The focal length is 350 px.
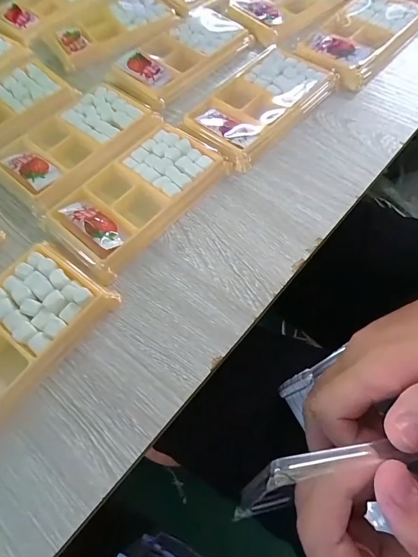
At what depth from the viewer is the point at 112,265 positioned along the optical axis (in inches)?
9.59

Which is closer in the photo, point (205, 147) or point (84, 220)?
point (84, 220)

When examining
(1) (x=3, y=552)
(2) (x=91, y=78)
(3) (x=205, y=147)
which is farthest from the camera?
(2) (x=91, y=78)

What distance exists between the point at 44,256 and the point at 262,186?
168 mm

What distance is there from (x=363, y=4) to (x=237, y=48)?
0.451 ft

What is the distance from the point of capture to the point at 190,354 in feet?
0.721

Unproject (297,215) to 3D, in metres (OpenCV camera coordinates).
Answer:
(0.066, -0.046, 0.261)

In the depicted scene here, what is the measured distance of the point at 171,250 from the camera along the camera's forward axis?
25.5 cm

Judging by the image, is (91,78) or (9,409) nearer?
(9,409)

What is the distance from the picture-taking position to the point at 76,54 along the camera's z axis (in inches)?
14.06

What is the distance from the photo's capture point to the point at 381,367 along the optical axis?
17.8cm

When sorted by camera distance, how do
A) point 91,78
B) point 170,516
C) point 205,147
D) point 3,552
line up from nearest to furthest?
point 3,552 → point 205,147 → point 91,78 → point 170,516

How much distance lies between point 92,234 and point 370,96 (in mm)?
267

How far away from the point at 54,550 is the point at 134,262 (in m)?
0.168

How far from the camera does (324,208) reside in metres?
0.261

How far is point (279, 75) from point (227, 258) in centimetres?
18.9

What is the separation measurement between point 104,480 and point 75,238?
0.512ft

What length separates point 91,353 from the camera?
225 millimetres

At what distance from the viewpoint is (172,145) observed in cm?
28.5

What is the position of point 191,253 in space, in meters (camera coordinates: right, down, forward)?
(-0.013, -0.018, 0.252)

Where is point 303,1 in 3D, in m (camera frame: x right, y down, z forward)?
(0.101, -0.294, 0.375)

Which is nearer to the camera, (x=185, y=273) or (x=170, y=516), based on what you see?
(x=185, y=273)

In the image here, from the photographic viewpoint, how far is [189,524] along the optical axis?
0.739 m
